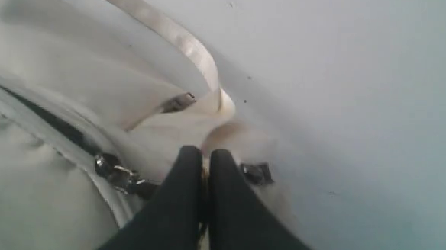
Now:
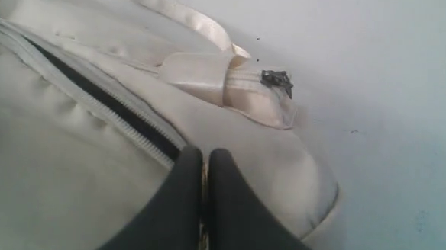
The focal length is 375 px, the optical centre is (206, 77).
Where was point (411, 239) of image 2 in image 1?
out of view
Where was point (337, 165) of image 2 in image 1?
[305, 228]
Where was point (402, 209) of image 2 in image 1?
out of view
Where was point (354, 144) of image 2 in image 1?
[326, 208]
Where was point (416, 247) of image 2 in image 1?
out of view
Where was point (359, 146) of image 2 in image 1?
[331, 212]
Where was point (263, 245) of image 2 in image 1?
on the gripper
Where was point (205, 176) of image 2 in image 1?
on the gripper
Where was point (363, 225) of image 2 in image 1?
out of view
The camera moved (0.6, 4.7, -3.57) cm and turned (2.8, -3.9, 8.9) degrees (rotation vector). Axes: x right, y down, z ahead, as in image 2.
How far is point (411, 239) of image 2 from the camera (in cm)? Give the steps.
Match in image 1: out of view, so can't triangulate
Depth by eye ~ 31.7 cm
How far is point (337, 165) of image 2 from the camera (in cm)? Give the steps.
Match in image 1: (305, 228)
Lens distortion: small
With the camera's turn undone = (305, 228) rotated by (-2.8, 3.9, -8.9) degrees = (360, 233)
Disparity in y = 233 - 165 = 68 px
Pixels from centre = 233 - 77 = 156 px
Depth = (focal length * move down - pixels from centre * move ahead) / disparity = (375 * 4.7 - 156 * (-3.57)) / 68 = (1762.5 - (-556.92)) / 68 = 2319.42 / 68 = 34.1 cm
